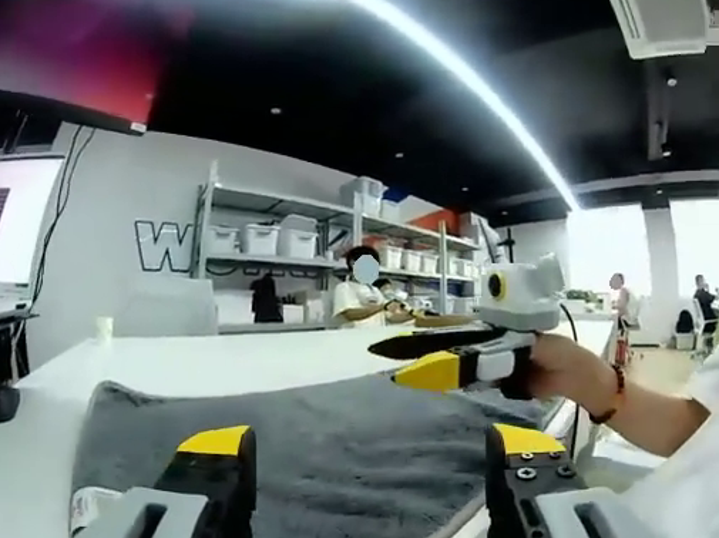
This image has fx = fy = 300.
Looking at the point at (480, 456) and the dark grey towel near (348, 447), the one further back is the dark grey towel near (348, 447).
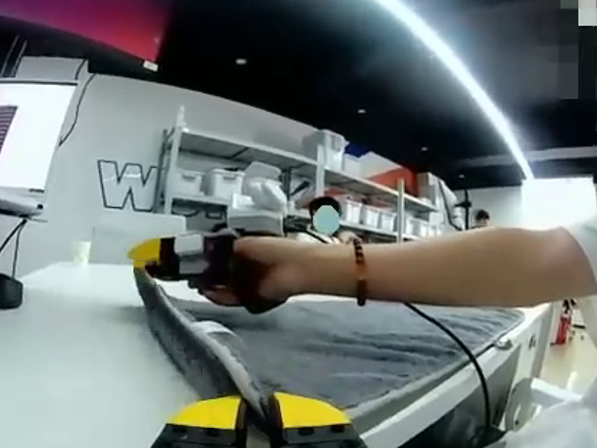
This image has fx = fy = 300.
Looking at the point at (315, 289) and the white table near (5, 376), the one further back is the point at (315, 289).
